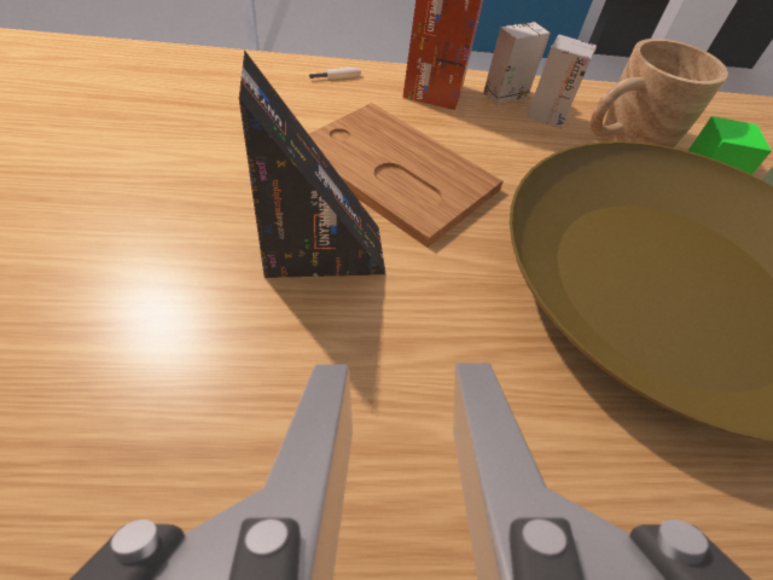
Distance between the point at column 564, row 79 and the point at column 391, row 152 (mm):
172mm
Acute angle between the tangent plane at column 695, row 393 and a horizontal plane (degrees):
25°
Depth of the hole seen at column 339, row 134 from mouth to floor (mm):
3mm
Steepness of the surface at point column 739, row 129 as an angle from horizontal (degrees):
0°
